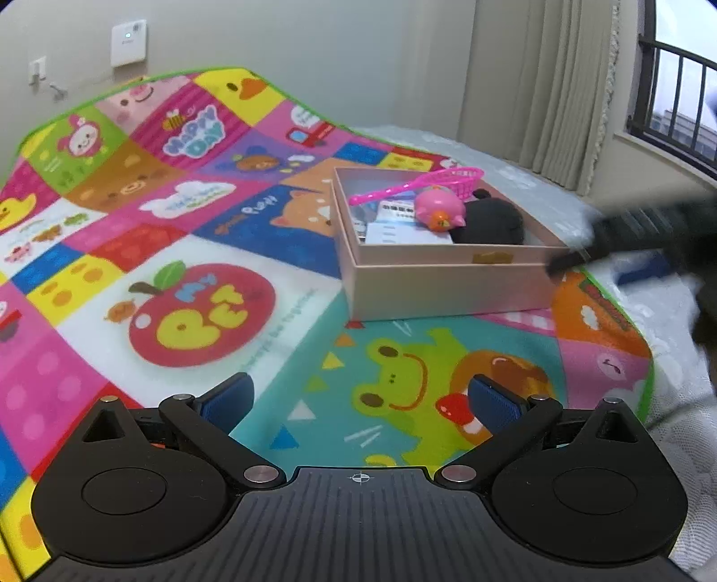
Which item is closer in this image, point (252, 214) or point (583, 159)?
point (252, 214)

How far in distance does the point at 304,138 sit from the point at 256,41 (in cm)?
65.3

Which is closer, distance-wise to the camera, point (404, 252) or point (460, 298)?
point (404, 252)

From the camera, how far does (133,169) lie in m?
0.521

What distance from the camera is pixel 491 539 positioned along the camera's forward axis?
0.136 feet

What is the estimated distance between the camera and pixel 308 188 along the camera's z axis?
49.5 centimetres

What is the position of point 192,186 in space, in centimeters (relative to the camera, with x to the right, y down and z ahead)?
(-28.1, -18.3, 49.3)

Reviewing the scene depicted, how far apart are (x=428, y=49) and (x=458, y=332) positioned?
4.442ft

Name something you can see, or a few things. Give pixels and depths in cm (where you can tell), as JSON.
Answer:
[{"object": "pink pig toy", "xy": [442, 207], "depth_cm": 28.7}, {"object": "pink toy net", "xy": [429, 183]}, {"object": "pale pink cardboard box", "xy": [448, 281], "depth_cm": 25.3}, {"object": "colourful play mat", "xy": [179, 250], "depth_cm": 32.4}, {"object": "railing", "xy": [672, 90]}]

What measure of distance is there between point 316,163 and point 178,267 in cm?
40.0

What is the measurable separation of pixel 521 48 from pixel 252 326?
74.79 inches

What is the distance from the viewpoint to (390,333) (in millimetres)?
253

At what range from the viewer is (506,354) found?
0.241 metres

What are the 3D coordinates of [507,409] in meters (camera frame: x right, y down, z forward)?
(0.050, 0.039, 0.102)

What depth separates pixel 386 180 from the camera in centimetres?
38.7

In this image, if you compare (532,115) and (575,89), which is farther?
(532,115)

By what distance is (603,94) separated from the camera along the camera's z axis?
1.022m

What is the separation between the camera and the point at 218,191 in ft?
1.544
